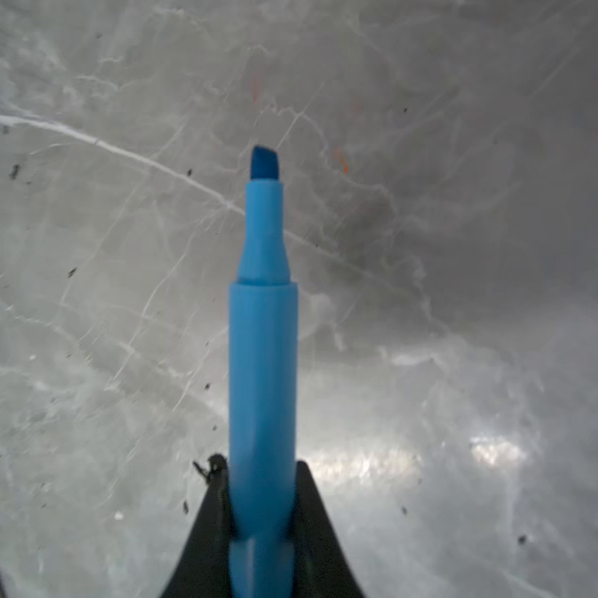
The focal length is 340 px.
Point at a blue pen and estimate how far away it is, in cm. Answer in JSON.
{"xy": [261, 291], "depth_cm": 6.6}
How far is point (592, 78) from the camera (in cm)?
11.5
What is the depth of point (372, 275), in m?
0.143
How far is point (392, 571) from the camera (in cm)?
15.4
